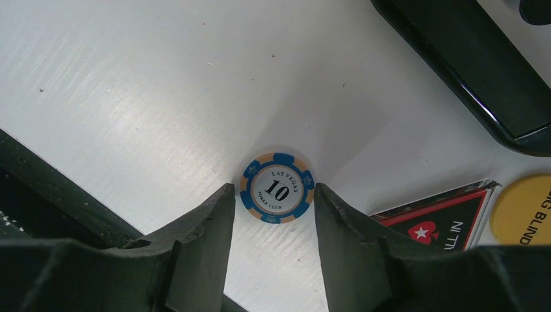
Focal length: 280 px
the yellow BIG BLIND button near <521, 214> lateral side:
Right.
